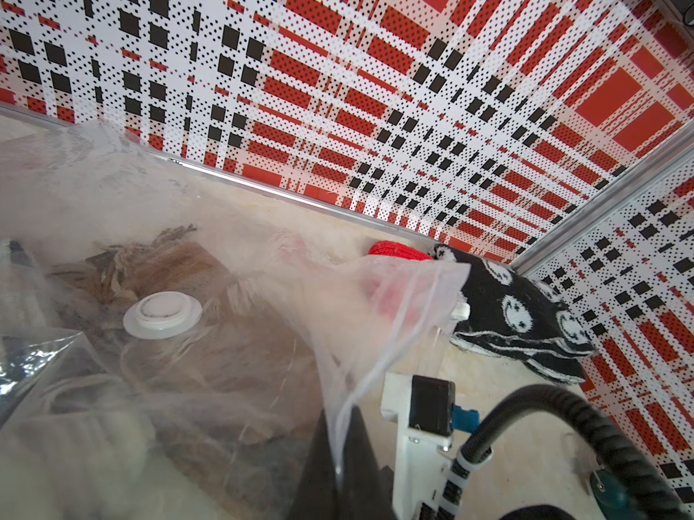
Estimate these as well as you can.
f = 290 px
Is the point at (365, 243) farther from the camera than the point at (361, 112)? yes
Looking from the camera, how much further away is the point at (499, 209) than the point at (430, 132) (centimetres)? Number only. 15.4
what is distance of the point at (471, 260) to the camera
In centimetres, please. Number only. 54.7
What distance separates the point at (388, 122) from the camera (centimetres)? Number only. 48.7
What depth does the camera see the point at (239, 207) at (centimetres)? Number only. 43.3
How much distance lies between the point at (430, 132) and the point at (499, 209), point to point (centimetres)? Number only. 27.0
